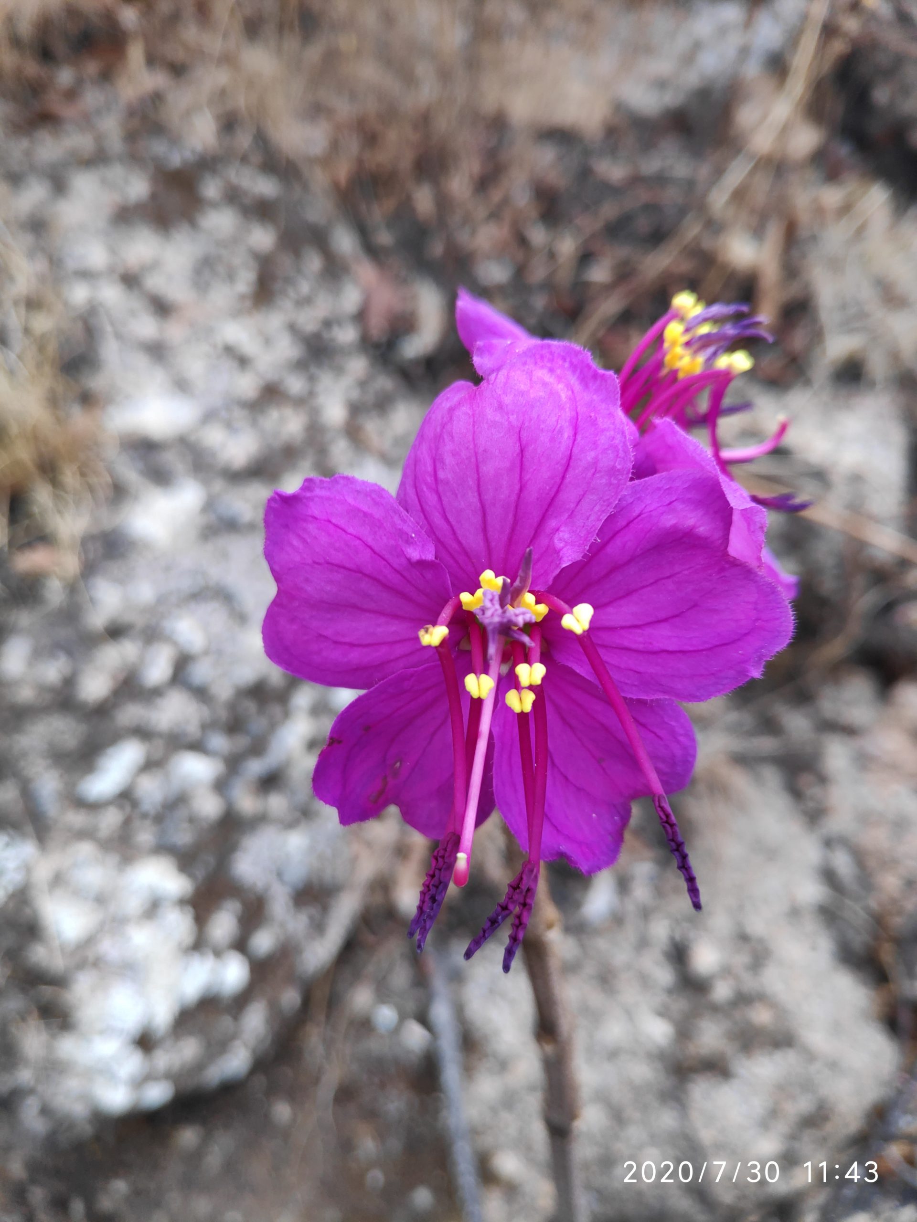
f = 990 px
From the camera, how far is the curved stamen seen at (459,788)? 4.0 in.
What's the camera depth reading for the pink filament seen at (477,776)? 4.0 in.
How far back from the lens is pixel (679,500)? 4.0 in.
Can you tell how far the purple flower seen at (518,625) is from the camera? 4.2 in.
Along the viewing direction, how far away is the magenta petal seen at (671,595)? 4.2 in.
